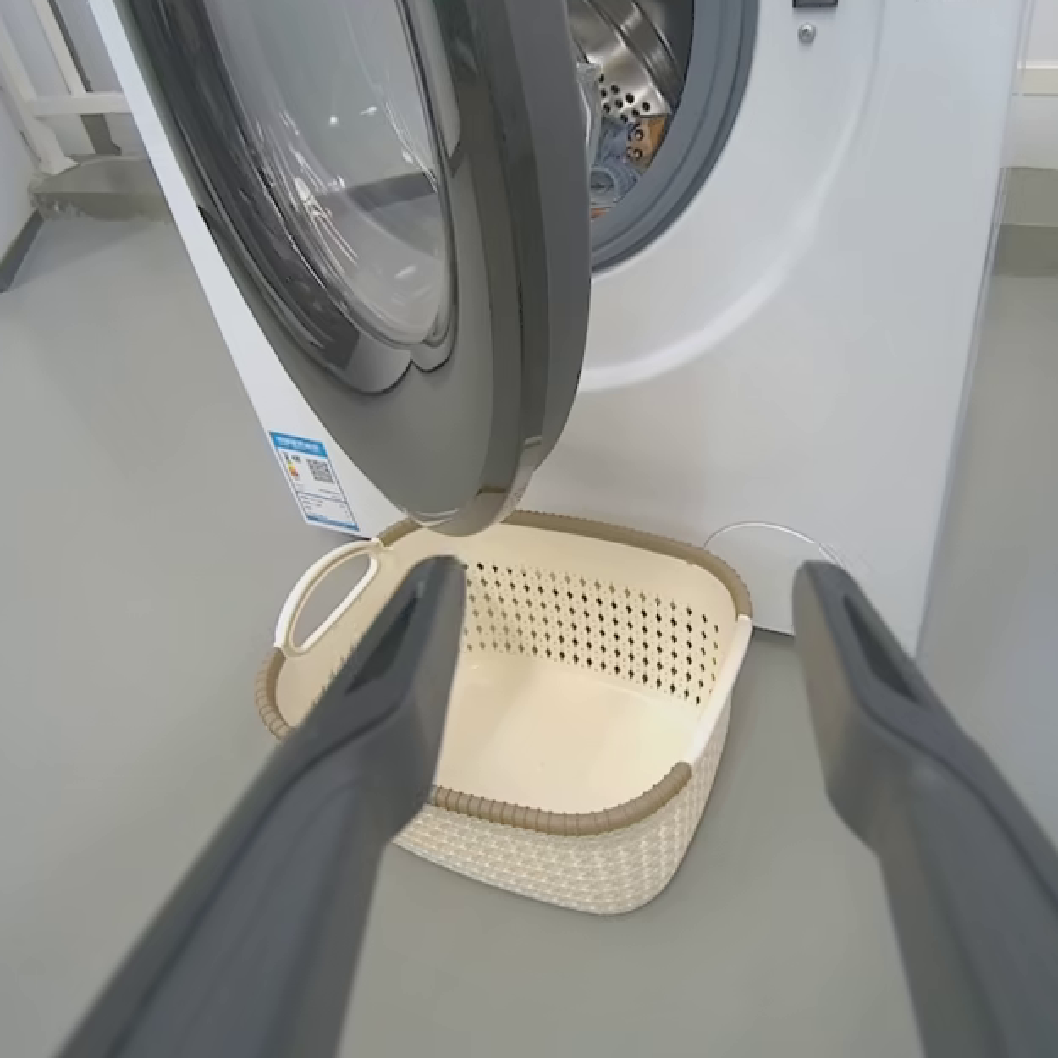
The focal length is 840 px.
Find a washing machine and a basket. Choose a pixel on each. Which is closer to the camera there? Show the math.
Washing machine: pixel (539, 217), depth ≈ 23.7 cm
Basket: pixel (606, 628), depth ≈ 59.9 cm
Compare the depths: 23.7 < 59.9
Answer: washing machine
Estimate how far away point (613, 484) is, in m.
0.595
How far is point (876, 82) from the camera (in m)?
0.382
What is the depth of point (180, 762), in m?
0.602
